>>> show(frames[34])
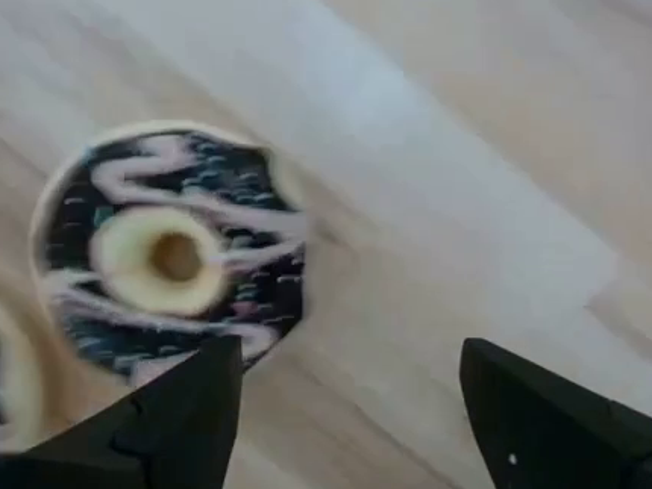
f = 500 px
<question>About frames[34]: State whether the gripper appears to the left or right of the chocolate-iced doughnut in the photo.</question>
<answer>right</answer>
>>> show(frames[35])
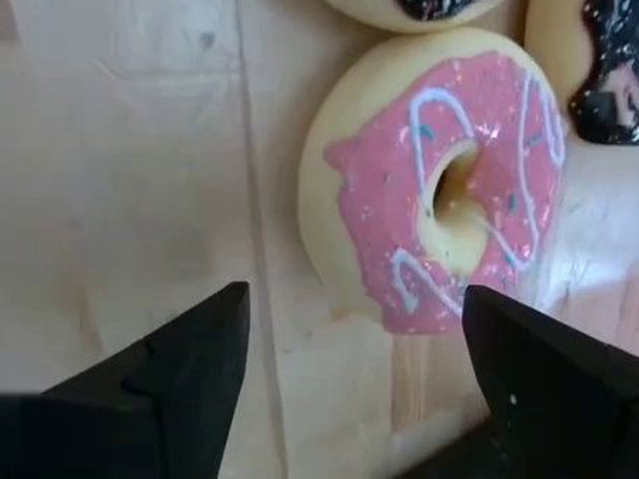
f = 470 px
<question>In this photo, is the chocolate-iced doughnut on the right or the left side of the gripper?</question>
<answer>right</answer>
